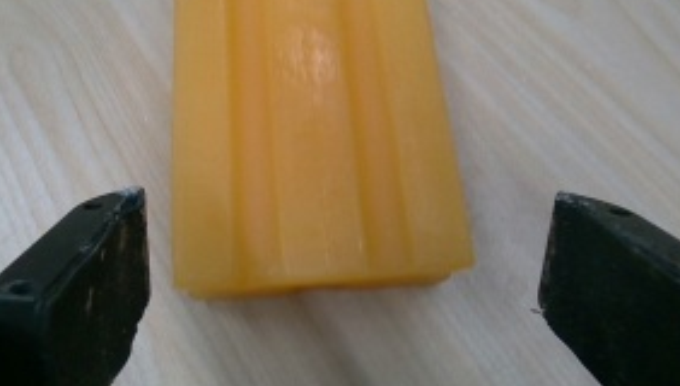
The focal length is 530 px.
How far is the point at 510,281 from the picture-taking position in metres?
0.154

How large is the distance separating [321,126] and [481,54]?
7.1 cm

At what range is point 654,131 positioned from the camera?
170 mm

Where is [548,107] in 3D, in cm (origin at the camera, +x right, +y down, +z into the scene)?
(6.5, -2.7, 17.0)

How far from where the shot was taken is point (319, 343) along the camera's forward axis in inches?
5.79

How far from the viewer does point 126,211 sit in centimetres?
8.2

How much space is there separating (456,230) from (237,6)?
0.278 feet

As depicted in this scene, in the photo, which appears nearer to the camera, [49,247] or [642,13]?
[49,247]

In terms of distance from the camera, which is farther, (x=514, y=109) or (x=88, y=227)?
(x=514, y=109)

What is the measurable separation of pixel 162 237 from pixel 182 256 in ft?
0.107

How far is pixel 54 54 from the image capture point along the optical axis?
167 millimetres

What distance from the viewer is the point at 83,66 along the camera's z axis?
0.166 meters

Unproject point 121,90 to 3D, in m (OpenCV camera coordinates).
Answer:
(-0.071, -0.033, 0.165)

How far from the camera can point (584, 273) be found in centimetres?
8.8

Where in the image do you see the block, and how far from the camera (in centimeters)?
(314, 107), 13.6 centimeters

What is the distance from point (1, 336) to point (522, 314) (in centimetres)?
13.1

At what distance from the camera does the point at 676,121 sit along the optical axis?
0.562 ft

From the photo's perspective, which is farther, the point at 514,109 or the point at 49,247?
the point at 514,109
